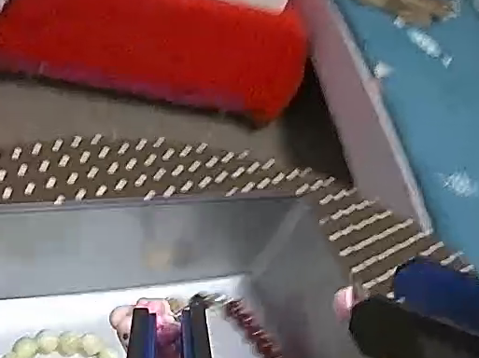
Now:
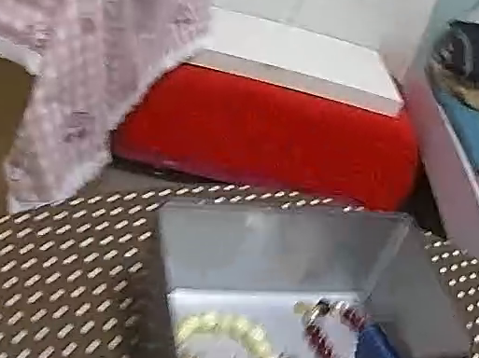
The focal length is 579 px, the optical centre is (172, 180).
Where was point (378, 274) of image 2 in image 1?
[270, 256]
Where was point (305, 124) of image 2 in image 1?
[185, 23]
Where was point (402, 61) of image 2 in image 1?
out of view
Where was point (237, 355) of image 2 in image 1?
out of view
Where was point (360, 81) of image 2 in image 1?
out of view
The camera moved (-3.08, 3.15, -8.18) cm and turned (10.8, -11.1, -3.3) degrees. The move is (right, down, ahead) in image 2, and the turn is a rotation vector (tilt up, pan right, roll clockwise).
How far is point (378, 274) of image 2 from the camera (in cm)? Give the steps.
In image 1: (270, 256)
Lens distortion: too large to triangulate
Depth ≈ 31.7 cm
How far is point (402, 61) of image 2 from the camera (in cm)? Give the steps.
In image 1: out of view, so can't triangulate
Depth ≈ 157.7 cm
